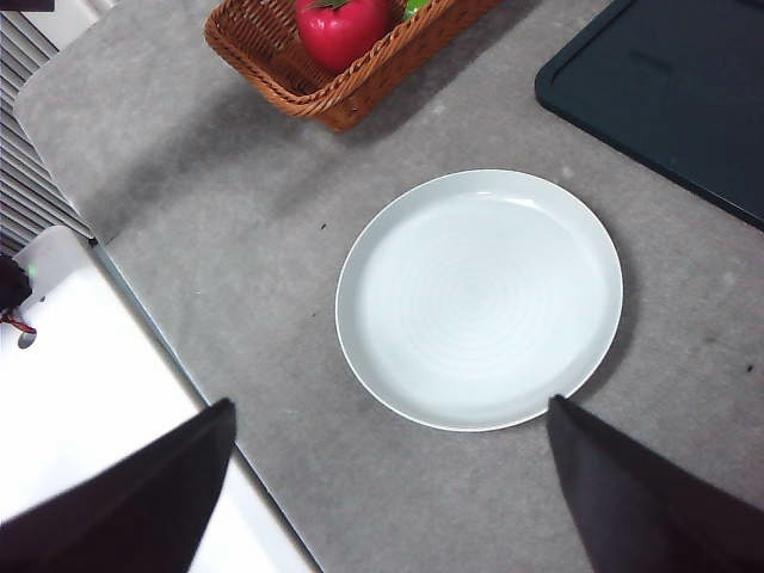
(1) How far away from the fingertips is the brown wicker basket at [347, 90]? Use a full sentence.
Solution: The gap between the jaw tips and the brown wicker basket at [347, 90] is about 334 mm.
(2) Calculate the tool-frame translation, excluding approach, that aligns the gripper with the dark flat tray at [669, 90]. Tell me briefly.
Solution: It's 196 mm to the right and 62 mm up.
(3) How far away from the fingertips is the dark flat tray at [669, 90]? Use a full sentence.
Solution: The gap between the jaw tips and the dark flat tray at [669, 90] is about 366 mm.
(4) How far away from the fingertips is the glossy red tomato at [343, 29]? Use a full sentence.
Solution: The gap between the jaw tips and the glossy red tomato at [343, 29] is about 392 mm.
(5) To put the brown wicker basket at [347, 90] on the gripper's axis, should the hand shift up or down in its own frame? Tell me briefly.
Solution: The gripper should go up.
